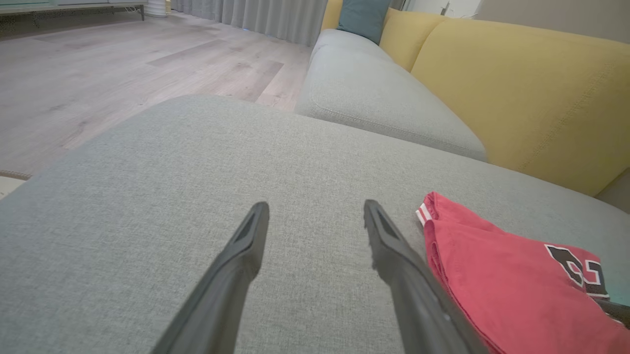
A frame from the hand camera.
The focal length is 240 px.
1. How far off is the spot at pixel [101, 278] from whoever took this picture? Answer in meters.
0.157 meters
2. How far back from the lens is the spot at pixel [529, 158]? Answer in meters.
0.621 meters
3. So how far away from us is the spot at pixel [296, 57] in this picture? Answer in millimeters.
2548 millimeters
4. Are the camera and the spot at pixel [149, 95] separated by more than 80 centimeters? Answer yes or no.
yes
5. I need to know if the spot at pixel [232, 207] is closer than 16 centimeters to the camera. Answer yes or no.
no
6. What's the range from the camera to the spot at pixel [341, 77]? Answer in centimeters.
78.3 centimeters
